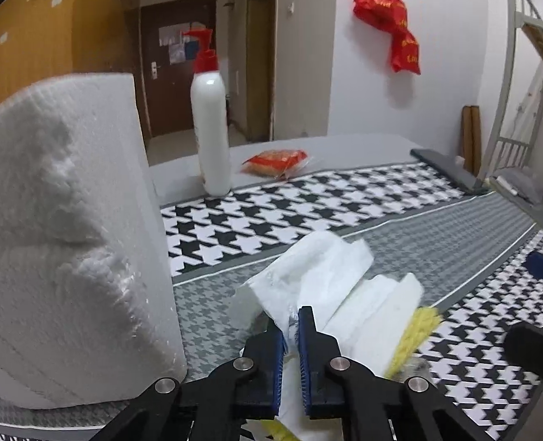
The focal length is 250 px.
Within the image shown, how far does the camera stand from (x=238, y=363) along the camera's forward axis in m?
0.074

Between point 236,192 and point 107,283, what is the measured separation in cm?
24.5

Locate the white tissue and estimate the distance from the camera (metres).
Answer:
[329,275], 0.145 metres

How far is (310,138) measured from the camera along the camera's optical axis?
476mm

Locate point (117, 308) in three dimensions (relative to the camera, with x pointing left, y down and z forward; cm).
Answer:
(5.6, 2.9, 7.5)

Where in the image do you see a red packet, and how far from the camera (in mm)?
(275, 162), 332 mm

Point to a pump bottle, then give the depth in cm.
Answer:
[209, 127], 25.1 cm

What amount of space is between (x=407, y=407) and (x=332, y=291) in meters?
0.088

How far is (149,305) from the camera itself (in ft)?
0.325

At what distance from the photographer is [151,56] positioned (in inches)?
103.58

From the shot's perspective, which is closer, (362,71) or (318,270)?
(318,270)

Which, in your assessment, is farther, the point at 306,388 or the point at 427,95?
the point at 427,95

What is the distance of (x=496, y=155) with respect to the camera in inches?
40.46

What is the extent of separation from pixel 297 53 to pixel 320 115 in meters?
0.510

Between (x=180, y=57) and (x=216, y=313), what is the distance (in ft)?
12.220

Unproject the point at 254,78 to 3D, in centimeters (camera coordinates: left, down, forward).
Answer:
(19.8, -152.0, 239.4)

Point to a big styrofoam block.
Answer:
(62, 229)

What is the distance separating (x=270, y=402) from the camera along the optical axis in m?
0.061

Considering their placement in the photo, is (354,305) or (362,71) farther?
(362,71)

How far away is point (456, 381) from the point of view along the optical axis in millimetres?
109

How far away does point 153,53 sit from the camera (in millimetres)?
2615
